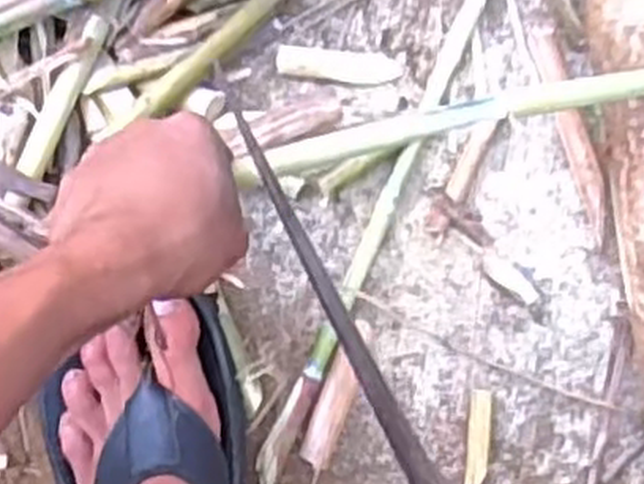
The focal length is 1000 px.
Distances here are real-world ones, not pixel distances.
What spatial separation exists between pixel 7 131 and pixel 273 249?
0.536 feet

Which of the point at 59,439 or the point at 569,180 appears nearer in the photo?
the point at 59,439

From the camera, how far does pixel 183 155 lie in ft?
1.468

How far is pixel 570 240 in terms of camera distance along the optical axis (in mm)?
604

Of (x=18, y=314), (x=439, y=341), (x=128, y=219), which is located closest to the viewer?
(x=18, y=314)

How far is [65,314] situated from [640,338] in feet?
1.139

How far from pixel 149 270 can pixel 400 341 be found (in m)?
0.225

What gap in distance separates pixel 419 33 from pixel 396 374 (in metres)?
0.203

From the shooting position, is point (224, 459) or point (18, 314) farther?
point (224, 459)

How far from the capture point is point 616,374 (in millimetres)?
598

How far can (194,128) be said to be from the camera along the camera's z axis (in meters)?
0.462

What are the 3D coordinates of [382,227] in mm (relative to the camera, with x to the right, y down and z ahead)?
(35, -8, 586)

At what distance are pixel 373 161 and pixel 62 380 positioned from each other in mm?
216

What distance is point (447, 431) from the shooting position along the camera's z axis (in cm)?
59.1

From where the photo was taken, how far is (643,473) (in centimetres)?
59.7

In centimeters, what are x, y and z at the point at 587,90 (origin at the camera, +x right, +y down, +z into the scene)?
(13.8, -7.9, 53.1)

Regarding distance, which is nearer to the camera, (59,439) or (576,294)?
(59,439)

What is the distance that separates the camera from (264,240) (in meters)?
0.584

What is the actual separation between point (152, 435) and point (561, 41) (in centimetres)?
33.2

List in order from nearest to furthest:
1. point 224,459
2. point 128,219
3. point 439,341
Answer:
point 128,219 < point 224,459 < point 439,341

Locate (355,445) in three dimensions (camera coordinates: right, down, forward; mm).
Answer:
(20, 120, 585)

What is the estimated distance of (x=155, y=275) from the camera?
40.6cm

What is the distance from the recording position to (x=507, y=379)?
594 mm
